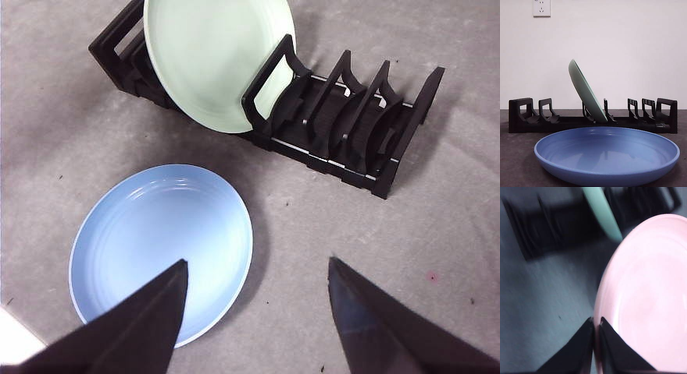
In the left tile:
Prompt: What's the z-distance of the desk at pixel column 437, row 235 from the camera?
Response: It's roughly 35.1cm from the lens.

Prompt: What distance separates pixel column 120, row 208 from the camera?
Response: It's about 40.9cm away.

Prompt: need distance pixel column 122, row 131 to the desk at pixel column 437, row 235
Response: Somewhere around 40.3cm.

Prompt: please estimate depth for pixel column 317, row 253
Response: It's about 36.4cm away.

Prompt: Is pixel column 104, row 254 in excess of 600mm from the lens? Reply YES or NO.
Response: NO.

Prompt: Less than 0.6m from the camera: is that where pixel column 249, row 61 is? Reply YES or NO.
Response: YES.

